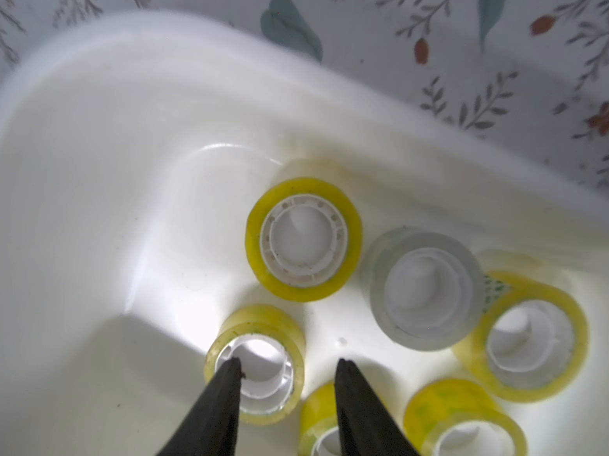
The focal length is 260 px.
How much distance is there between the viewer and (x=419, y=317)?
11.5 centimetres

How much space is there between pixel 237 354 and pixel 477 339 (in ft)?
0.351

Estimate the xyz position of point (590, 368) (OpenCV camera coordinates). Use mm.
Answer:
(135, 62, 131)

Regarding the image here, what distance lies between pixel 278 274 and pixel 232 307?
0.121ft

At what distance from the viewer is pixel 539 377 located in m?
0.116

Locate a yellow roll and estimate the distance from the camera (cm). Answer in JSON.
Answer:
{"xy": [256, 360], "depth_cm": 13.0}

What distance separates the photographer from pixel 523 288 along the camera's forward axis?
109 millimetres

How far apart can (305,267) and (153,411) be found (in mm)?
104

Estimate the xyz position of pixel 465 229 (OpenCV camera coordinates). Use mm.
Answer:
(73, 1, 122)

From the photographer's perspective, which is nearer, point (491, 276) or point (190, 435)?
point (190, 435)

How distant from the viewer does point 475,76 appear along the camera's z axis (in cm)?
11.4

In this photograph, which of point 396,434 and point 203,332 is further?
point 203,332

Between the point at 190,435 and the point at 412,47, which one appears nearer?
the point at 190,435

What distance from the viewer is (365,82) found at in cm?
11.4

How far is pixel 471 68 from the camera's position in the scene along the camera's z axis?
0.374ft

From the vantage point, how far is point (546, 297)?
10.9 cm

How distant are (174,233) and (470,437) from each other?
0.573ft

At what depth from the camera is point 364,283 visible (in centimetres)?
11.7
